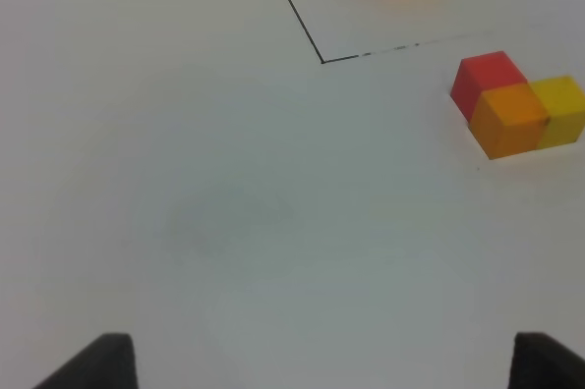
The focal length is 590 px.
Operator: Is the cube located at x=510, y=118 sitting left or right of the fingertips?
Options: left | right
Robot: right
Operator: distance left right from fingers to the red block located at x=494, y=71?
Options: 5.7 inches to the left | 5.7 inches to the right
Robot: 5.7 inches to the right
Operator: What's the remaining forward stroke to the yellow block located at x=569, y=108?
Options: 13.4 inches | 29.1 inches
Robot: 13.4 inches
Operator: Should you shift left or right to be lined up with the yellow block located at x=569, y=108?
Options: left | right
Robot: right
